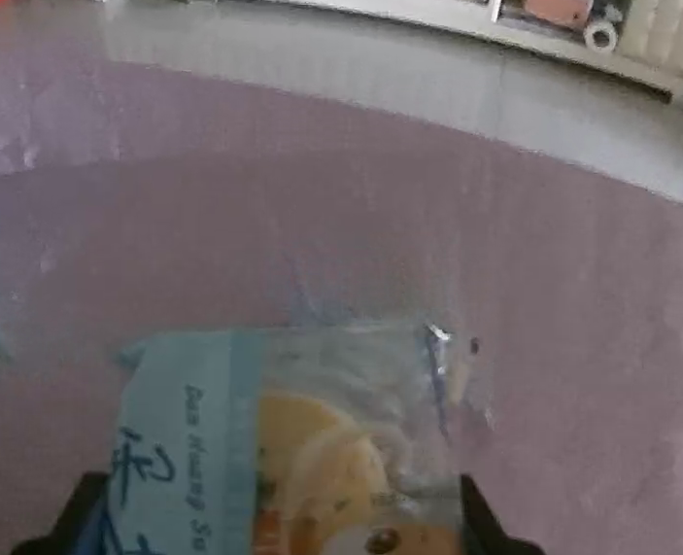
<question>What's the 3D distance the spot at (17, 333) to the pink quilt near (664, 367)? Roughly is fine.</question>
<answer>28 cm.</answer>
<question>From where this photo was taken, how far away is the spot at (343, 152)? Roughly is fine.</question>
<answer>32 cm.</answer>
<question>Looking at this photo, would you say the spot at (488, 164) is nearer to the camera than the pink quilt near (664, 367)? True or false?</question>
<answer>False.</answer>
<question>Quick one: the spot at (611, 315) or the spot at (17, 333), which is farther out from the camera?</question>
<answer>The spot at (611, 315).</answer>
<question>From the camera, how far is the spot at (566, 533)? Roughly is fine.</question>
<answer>19 cm.</answer>
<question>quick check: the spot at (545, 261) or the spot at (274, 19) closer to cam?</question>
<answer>The spot at (545, 261).</answer>
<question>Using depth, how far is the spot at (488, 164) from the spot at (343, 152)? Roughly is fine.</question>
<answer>8 cm.</answer>
